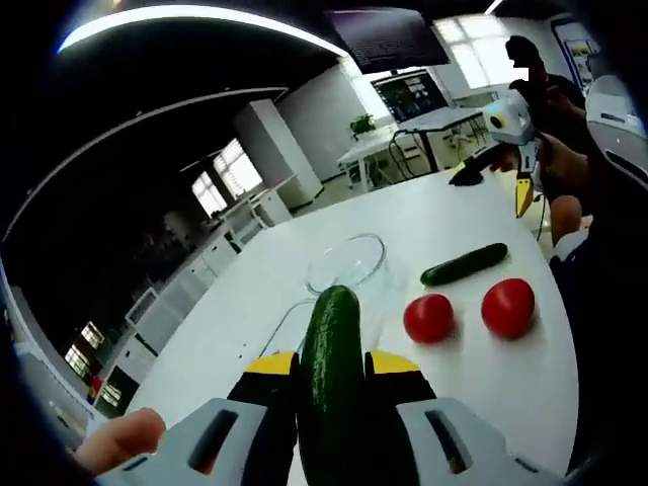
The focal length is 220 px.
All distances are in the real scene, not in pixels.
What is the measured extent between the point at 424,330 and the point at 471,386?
0.317 feet

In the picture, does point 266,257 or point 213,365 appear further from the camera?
point 266,257

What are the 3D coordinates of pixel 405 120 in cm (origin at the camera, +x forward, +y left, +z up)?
(73.8, -30.8, 51.6)

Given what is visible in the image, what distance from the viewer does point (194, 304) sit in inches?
35.66

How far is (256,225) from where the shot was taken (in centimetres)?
272.0

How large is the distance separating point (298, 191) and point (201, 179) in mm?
2323

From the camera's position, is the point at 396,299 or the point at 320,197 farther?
the point at 320,197

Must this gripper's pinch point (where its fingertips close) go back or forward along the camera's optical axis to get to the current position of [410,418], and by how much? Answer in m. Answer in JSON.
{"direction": "back", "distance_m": 0.078}

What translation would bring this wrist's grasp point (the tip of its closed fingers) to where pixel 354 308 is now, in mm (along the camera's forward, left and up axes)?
(4, -17, 12)

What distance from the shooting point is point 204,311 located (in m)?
0.74

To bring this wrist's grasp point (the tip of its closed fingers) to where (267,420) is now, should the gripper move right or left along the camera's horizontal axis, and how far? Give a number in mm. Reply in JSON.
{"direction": "left", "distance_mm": 18}

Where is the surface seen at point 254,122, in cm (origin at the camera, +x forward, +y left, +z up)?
(351.8, 149.8, 243.8)

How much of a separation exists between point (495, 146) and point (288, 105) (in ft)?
17.08

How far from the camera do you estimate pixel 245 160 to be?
13.992ft

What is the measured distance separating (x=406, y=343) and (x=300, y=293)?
0.30 meters

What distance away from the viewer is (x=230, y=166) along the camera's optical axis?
4.46 metres

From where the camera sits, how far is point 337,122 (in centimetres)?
413.8

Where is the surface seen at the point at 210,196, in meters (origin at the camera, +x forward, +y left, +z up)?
(4.193, 2.716, 1.105)

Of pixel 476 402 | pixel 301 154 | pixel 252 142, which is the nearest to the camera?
pixel 476 402

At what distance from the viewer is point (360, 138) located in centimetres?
257.2

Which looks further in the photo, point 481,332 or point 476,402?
point 481,332

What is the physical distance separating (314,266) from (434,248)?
0.25 m

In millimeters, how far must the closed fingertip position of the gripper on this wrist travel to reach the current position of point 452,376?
194

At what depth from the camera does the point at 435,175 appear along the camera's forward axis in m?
0.66

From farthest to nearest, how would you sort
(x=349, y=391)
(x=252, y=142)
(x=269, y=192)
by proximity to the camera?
(x=252, y=142) > (x=269, y=192) > (x=349, y=391)

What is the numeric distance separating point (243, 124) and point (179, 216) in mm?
2240

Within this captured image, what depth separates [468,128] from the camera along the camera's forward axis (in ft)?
10.02
